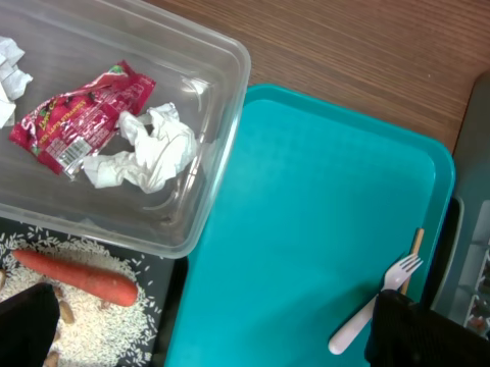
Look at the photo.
Relative to my gripper, is the teal tray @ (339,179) on the left or the right?
right
Relative to my gripper, is the white fork on the left or the right?
right
Relative to my gripper, is the wooden chopstick on the left or the right?
right
How far must the jaws travel forward to reach the level of the white fork? [centimeters] Digits only.
25.7
How far in front of the tool tip does the teal tray sit along the gripper's axis, ignoring sideways offset? [centimeters] Digits only.
29.2
